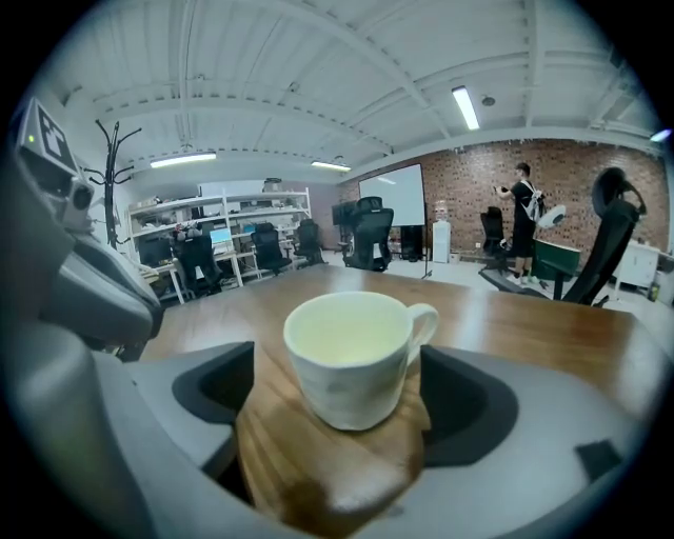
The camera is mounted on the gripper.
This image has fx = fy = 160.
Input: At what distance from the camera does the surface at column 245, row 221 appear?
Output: 336.3cm from the camera.
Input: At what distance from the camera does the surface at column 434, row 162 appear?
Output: 298.3cm from the camera.
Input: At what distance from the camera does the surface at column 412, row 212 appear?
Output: 217.2cm from the camera.
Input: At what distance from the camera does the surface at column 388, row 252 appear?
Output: 173.0cm from the camera.
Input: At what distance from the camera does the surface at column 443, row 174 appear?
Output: 290.6cm from the camera.
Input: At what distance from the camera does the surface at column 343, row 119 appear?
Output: 233.5cm from the camera.
